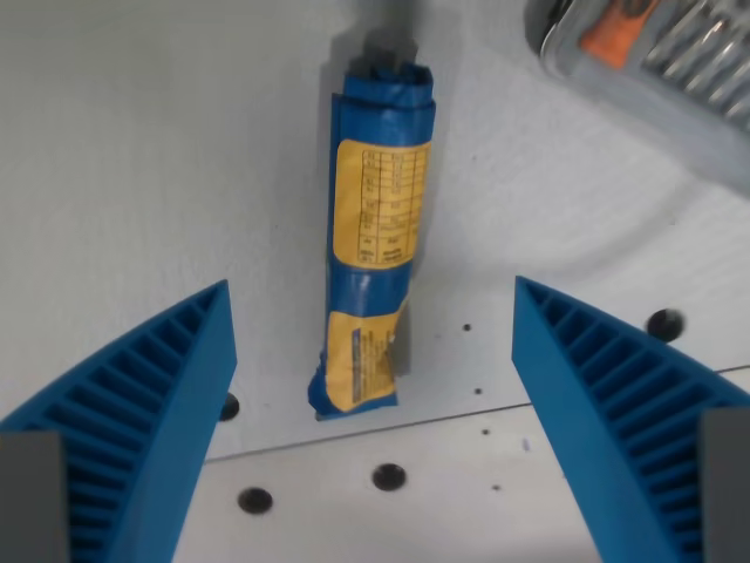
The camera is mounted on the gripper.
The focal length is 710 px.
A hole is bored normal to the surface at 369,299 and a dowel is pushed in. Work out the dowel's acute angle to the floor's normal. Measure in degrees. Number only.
6
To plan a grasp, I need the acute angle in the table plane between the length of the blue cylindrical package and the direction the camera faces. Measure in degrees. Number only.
8
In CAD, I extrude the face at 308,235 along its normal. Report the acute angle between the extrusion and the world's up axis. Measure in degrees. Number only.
0
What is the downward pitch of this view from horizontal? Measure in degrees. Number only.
63
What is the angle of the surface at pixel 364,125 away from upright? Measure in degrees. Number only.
66
